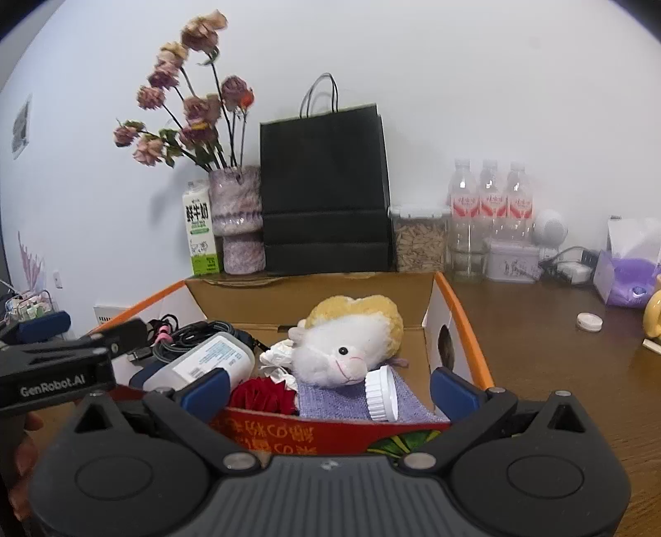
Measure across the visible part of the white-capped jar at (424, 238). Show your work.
Real size ≈ 10.2 cm
Endpoints: (394, 238), (447, 239)
Size in pixels = √((447 − 394)² + (239 − 238)²) = 53 px
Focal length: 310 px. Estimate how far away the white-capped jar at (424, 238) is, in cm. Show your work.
Depth = focal length × real size / size in pixels = 310 × 10.2 / 53 = 59.7 cm
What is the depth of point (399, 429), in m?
0.129
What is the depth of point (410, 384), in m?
0.264
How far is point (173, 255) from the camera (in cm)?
86.9
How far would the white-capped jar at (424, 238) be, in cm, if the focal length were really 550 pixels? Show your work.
Depth = focal length × real size / size in pixels = 550 × 10.2 / 53 = 105.8 cm
